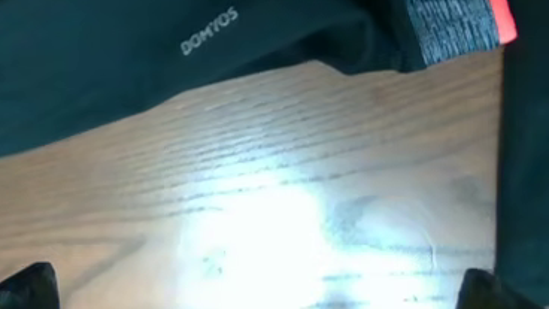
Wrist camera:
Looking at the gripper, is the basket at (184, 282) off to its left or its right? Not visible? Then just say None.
None
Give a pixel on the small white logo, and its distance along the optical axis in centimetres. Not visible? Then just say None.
(208, 30), 28.6 centimeters
